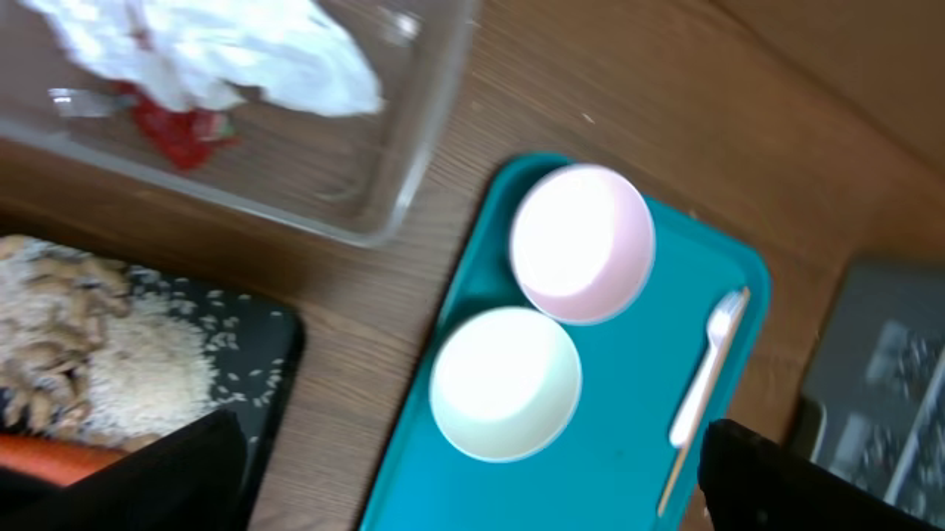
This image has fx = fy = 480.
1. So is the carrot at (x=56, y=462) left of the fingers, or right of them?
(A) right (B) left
(B)
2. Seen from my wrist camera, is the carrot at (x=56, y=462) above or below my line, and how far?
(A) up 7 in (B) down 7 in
(B)
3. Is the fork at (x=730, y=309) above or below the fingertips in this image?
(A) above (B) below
(A)
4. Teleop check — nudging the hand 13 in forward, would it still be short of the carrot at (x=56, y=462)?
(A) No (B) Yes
(A)
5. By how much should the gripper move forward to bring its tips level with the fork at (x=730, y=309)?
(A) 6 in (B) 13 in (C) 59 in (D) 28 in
(B)
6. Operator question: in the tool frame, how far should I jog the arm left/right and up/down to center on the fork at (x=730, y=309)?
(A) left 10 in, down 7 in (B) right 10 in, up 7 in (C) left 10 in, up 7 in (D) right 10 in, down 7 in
(D)
